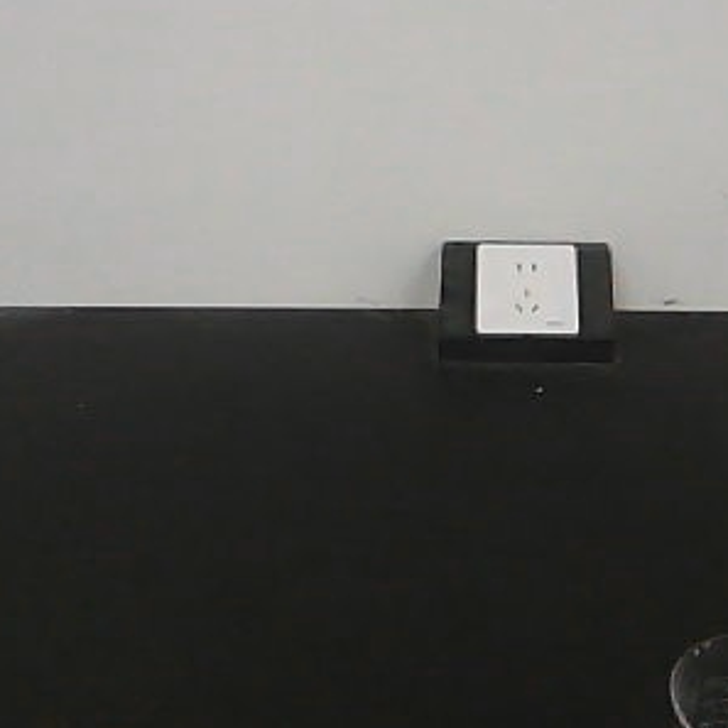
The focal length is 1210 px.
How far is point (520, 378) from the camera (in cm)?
98.9
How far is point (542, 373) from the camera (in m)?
0.994
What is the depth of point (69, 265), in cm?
107.1
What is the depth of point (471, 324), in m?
0.995
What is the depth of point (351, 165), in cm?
102.7
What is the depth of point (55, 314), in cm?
108.0
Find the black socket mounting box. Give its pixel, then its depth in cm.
(596, 341), 99.1 cm
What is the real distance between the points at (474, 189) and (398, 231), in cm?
7.7
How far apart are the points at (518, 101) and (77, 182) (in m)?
0.384
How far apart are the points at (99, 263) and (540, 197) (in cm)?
39.4
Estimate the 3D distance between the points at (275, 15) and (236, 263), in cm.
22.9
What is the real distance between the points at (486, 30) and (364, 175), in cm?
16.4
